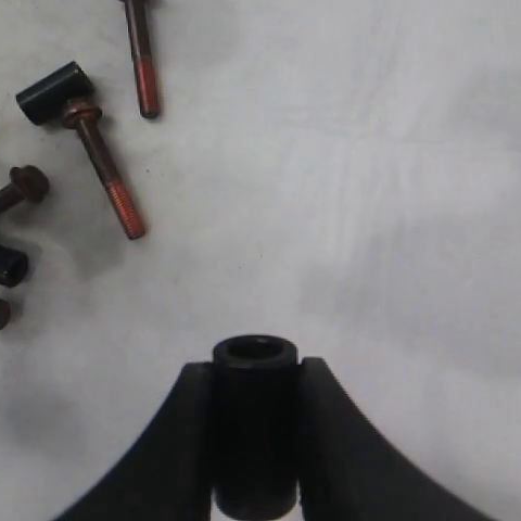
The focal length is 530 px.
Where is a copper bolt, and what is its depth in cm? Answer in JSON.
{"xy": [80, 113], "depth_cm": 25.4}
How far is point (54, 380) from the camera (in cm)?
25.6
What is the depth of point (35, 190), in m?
0.256
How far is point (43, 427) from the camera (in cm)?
25.4
